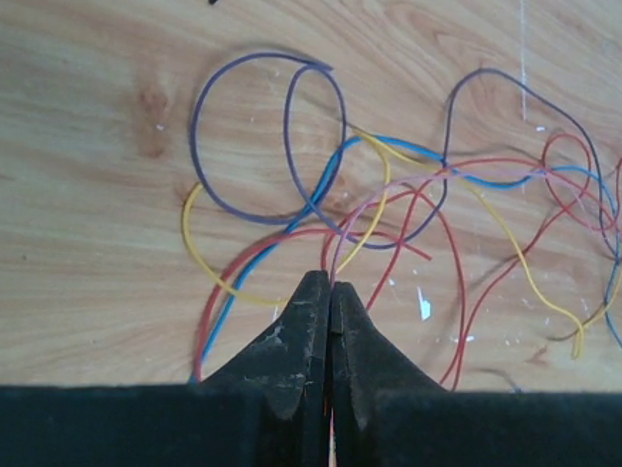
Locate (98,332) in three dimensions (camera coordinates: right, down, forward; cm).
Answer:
(-7.3, 3.4, 19.4)

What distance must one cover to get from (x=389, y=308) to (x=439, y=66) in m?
0.136

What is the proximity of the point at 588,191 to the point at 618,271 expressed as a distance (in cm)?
7.5

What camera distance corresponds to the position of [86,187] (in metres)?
0.192

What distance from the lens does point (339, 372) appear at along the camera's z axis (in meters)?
0.087

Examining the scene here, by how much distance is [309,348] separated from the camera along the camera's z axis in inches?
3.81

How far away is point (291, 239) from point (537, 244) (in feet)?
0.640

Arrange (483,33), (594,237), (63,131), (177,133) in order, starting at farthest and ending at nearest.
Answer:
(594,237)
(483,33)
(177,133)
(63,131)

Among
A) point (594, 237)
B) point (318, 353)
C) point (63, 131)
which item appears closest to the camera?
point (318, 353)

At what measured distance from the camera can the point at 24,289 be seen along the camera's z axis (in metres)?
0.181

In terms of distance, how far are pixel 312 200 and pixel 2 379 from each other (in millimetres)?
135

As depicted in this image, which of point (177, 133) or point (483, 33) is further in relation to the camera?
point (483, 33)

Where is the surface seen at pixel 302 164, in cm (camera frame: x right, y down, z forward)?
(-0.4, -3.1, 24.7)

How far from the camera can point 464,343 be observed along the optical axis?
0.312m

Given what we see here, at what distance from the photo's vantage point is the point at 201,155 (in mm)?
218

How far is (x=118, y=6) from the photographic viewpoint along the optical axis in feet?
0.653

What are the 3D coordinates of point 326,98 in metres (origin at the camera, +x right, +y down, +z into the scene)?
(0.007, -0.062, 0.255)

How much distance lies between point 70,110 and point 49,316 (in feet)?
0.227

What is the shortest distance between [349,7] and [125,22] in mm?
112

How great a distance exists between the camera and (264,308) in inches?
9.21

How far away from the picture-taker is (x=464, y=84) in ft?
1.040

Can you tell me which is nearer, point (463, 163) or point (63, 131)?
point (63, 131)
